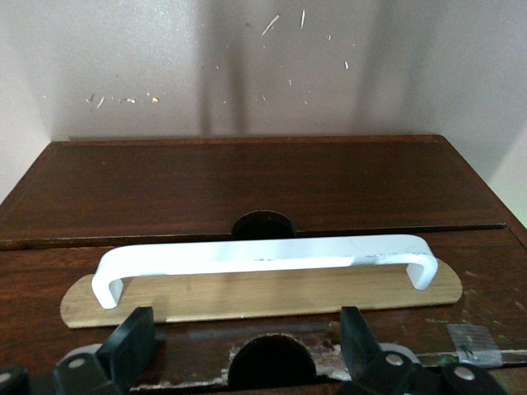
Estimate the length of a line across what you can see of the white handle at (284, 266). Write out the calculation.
Physical size ≈ 15.5 cm
Opposite edges: (92, 279), (435, 257)
Apparent size = sqrt((435 - 92)^2 + (279 - 257)^2) = 344 px
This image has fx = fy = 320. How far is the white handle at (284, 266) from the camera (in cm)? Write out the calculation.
Distance = focal length * physical size / apparent size = 320 * 15.5 / 344 = 14.4 cm
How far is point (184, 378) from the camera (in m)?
0.135
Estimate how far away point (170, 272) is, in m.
0.138
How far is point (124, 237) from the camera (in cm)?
18.6
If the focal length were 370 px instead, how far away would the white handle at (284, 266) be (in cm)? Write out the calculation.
Distance = focal length * physical size / apparent size = 370 * 15.5 / 344 = 16.7 cm
